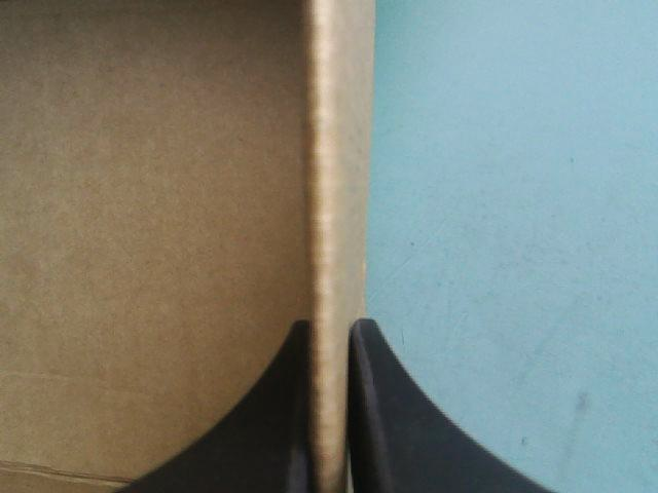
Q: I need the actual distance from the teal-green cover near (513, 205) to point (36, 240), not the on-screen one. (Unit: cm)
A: 24.7 centimetres.
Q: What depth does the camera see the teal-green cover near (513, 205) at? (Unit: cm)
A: 30.4 centimetres.
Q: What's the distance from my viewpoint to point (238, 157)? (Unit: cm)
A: 16.4 centimetres.
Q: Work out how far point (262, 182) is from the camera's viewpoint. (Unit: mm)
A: 164 millimetres.
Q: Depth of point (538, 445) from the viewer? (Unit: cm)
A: 25.5 centimetres.
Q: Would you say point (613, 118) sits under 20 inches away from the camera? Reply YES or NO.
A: YES.
